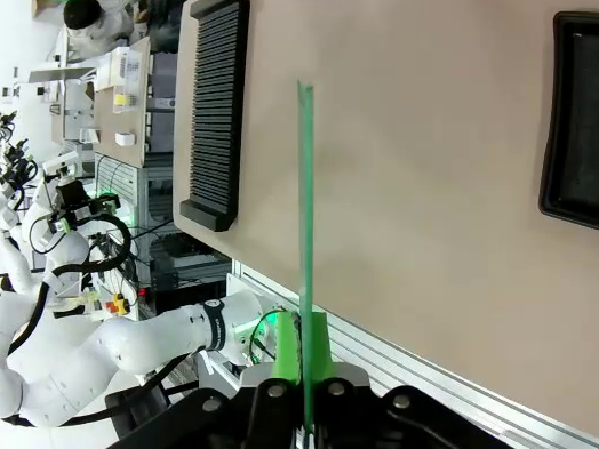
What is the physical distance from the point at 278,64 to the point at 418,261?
40.2cm

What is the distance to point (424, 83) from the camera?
0.449 meters

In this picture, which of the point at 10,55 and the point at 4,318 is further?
the point at 10,55

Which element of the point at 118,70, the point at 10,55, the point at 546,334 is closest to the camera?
the point at 546,334

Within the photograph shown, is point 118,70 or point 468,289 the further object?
point 118,70

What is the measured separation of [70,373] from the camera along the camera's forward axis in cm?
74.9

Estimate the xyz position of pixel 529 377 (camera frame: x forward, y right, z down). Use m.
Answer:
(0.371, 0.246, 0.163)

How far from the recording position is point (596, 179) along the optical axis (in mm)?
300

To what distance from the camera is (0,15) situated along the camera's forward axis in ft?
11.239

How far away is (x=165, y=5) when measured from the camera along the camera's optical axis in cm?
207.0

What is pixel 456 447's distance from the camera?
0.084 m

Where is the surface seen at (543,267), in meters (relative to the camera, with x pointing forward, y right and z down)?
(0.359, 0.243, 0.043)

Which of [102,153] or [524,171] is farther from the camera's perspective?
[102,153]

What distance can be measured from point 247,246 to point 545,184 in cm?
56.6

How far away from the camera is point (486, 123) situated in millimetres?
395

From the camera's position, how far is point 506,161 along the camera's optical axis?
15.04 inches

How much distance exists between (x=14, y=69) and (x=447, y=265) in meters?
5.152

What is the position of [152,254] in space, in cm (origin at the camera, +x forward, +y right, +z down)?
(219.5, -81.8, 16.6)

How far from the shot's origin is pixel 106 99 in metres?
2.198

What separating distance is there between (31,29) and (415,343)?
5241 mm

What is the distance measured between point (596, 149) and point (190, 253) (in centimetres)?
234.3

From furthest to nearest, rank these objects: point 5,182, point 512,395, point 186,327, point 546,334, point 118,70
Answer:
point 118,70 > point 5,182 > point 186,327 > point 512,395 > point 546,334

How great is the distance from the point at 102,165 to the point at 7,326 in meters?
1.889
